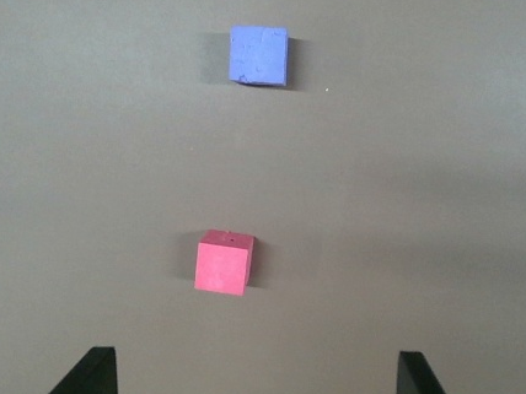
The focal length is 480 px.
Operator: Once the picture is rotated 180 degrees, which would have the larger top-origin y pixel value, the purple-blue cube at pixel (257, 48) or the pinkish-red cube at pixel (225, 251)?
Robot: The purple-blue cube
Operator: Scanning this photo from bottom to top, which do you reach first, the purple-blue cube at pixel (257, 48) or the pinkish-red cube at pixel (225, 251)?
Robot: The pinkish-red cube
